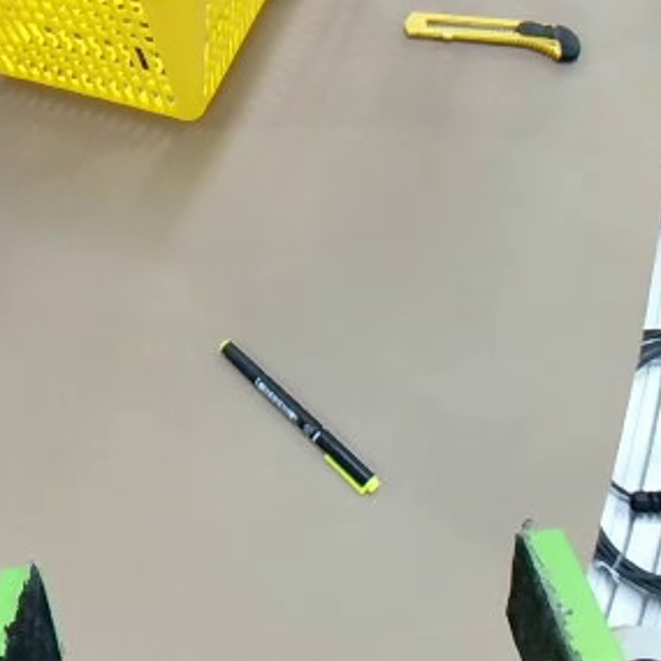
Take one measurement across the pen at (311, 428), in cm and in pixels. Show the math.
Real size: about 13.4 cm
Endpoints: (225, 342), (374, 491)
Apparent size = sqrt((374 - 225)^2 + (491 - 342)^2) = 211 px
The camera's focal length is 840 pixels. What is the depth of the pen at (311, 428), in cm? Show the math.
Depth = focal length * real size / apparent size = 840 * 13.4 / 211 = 53.3 cm
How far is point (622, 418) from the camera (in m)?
0.501
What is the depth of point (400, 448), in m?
0.506
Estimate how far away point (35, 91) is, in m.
0.649
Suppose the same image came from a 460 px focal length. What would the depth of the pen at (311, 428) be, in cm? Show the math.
Depth = focal length * real size / apparent size = 460 * 13.4 / 211 = 29.2 cm
